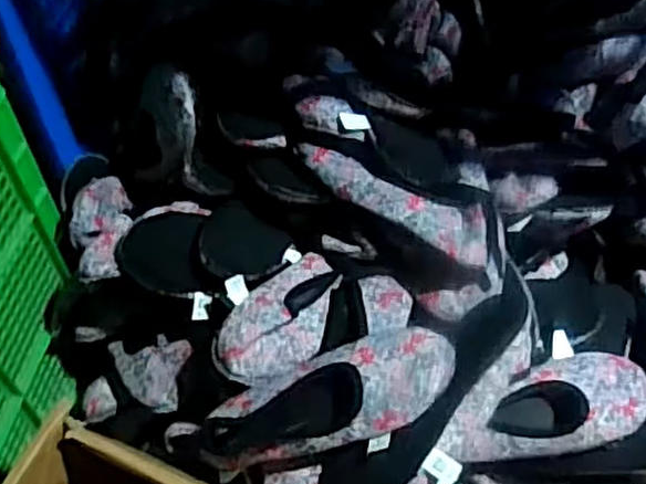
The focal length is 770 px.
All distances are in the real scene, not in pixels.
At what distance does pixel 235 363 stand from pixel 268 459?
0.10 metres

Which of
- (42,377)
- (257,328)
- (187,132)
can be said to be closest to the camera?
(257,328)

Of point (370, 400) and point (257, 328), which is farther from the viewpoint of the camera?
point (257, 328)

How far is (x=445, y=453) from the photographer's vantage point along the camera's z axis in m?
0.68

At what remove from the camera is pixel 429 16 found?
0.91 meters

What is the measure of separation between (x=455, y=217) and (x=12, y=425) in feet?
1.79

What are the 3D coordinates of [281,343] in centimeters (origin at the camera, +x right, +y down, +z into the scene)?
(-4.1, 10.1, 78.0)

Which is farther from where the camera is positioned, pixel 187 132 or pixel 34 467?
pixel 187 132

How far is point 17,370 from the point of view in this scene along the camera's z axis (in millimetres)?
900

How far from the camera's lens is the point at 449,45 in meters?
0.96

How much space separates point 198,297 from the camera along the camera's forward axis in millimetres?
863

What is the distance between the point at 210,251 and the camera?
32.72 inches

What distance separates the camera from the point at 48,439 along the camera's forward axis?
2.356 feet

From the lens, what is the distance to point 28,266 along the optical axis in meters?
0.90

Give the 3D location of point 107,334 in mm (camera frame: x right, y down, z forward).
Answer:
(-258, 110, 947)

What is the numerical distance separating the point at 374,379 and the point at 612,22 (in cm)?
59.0

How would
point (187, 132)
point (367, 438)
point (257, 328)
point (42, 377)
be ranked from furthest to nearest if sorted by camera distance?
point (42, 377) > point (187, 132) > point (257, 328) > point (367, 438)

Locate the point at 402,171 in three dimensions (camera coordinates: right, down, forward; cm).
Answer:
(8.3, -7.4, 80.1)

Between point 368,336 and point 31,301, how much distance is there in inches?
16.49

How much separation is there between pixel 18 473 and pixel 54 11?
506mm

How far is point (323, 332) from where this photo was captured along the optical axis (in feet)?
2.65

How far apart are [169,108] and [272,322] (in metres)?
0.27
